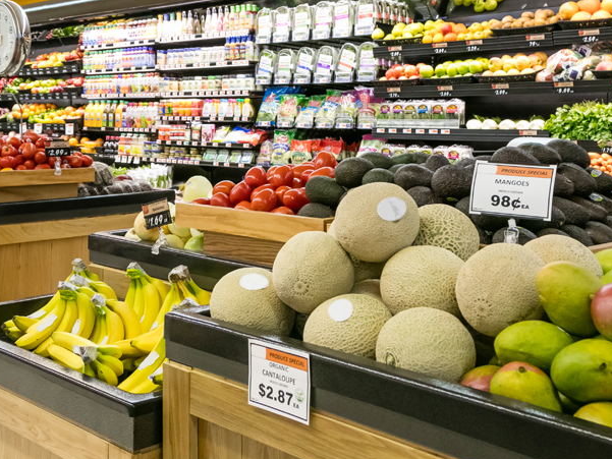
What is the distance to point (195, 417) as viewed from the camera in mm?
1544

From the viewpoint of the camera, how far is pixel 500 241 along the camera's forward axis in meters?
1.87

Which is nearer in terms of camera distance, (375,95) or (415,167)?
(415,167)

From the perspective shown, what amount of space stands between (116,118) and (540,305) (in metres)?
7.14

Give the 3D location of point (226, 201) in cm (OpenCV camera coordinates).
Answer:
(-23, -8, 244)

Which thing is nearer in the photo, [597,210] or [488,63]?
[597,210]

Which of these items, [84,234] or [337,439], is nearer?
[337,439]

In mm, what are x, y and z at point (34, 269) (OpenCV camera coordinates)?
(-1213, 177, 3697)

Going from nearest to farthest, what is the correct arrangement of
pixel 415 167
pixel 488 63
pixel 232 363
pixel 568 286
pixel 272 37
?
pixel 568 286
pixel 232 363
pixel 415 167
pixel 488 63
pixel 272 37

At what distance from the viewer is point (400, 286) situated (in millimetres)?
1421

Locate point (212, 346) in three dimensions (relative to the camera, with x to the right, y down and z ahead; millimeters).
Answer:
(-165, 205, 1475)

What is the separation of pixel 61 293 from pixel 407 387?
1.19 m

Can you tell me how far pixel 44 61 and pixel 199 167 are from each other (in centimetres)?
235

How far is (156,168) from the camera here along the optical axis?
7718 mm

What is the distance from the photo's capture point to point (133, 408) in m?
1.51

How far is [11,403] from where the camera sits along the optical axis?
174 centimetres

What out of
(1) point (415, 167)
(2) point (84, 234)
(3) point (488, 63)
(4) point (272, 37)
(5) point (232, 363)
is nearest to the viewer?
(5) point (232, 363)

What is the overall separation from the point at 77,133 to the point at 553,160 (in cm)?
714

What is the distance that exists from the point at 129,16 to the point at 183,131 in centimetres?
159

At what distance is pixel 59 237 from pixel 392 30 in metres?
3.12

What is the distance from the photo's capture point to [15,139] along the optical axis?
3.88m

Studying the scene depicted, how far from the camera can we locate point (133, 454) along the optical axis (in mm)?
1516

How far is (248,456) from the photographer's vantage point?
1465 mm
